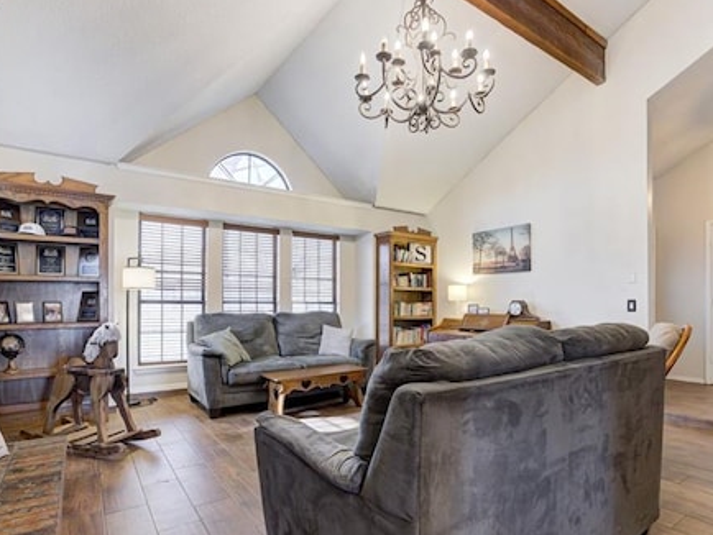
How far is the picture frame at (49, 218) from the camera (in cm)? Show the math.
Opposite edges: (49, 205), (49, 235)
Real span ≈ 26.7 cm
Span in the image = 235 - 205 = 30 px
Focal length ≈ 420 px
Depth = focal length × real span / span in the image = 420 × 26.7 / 30 = 373.8 cm
